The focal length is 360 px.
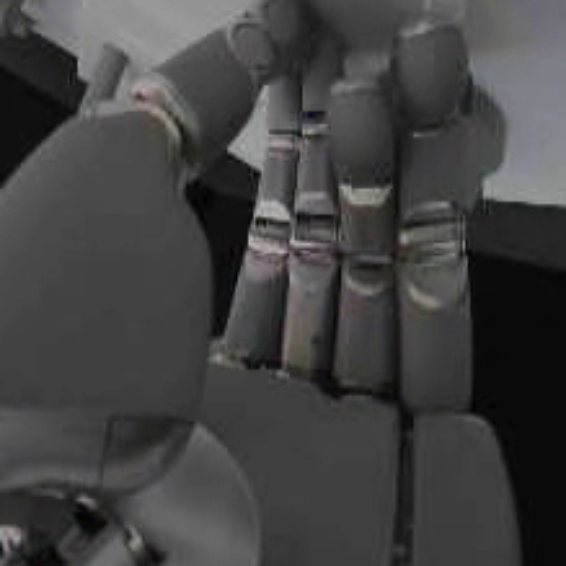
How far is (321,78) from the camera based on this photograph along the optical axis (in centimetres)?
10.7

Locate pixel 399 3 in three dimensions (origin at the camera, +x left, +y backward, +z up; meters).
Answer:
(-0.035, -0.082, 0.059)

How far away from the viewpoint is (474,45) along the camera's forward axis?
85 millimetres

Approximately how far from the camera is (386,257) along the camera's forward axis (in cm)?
8.8

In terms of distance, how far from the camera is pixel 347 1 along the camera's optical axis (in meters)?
0.088

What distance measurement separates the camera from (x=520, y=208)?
0.173 metres

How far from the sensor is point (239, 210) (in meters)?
1.298

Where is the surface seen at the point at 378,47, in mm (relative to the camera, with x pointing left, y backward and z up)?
(-34, -103, 60)

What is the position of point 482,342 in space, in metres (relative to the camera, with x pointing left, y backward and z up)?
(-0.326, -0.544, -0.093)

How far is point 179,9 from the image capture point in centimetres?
11.2

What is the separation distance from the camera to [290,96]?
109 mm

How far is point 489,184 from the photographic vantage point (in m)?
0.163
